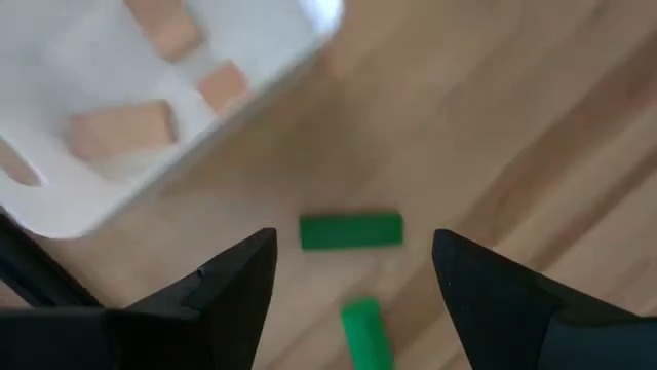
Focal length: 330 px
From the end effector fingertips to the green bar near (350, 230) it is 13.0 cm.
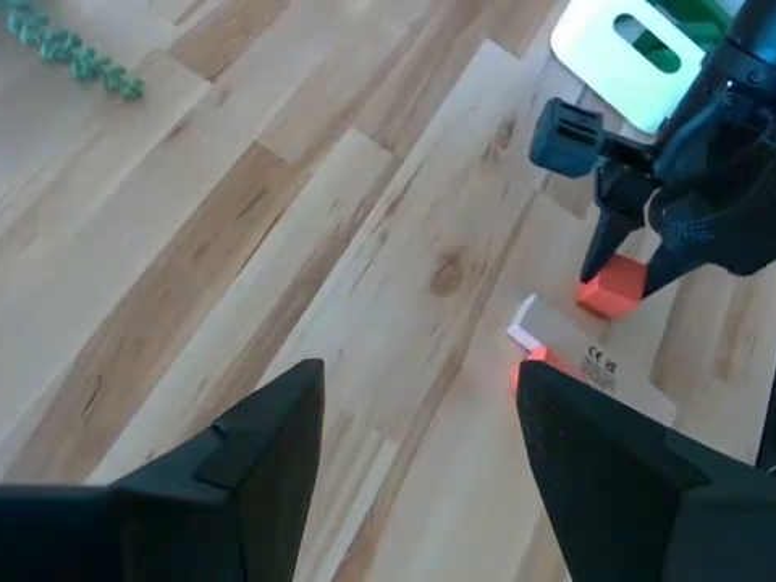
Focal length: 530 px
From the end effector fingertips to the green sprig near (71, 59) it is 32.9 cm.
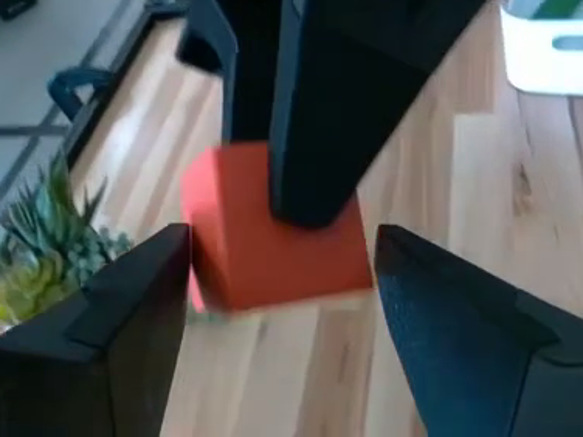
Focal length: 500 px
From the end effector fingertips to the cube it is 1.5 cm.
